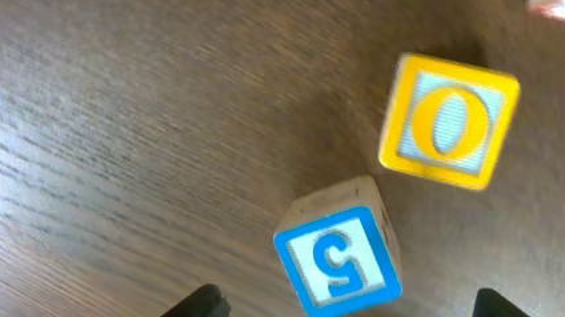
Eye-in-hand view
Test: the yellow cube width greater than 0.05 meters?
No

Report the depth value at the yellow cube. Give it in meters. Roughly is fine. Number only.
0.11

